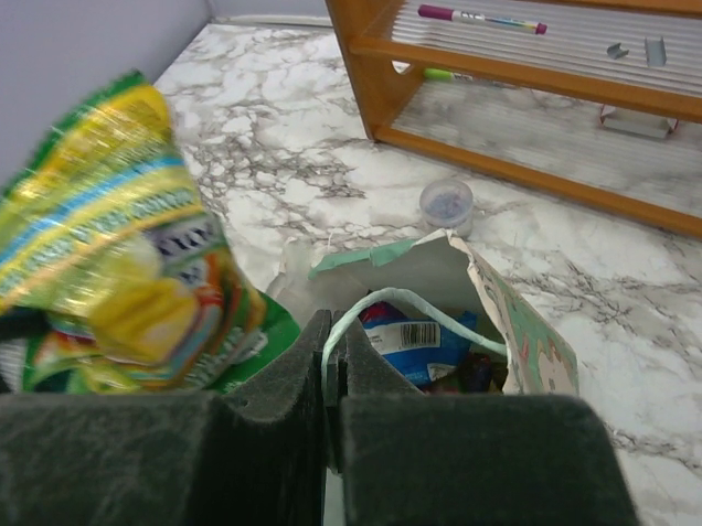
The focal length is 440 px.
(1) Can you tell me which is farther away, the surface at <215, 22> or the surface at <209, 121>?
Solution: surface at <215, 22>
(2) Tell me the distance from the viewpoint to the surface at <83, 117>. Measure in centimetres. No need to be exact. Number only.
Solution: 14
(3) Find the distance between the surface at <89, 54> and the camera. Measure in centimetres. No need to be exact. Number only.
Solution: 77
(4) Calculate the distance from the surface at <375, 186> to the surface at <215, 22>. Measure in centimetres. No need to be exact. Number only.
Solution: 62
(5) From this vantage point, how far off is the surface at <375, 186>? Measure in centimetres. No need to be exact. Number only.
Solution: 58
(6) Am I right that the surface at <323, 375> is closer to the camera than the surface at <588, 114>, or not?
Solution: Yes.
